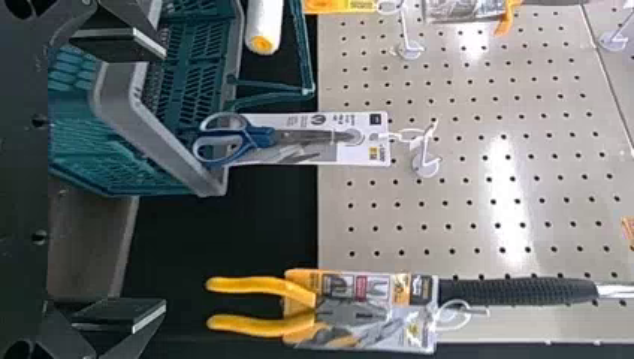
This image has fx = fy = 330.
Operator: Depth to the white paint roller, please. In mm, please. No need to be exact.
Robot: 380
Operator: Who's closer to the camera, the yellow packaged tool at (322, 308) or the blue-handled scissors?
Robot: yellow packaged tool
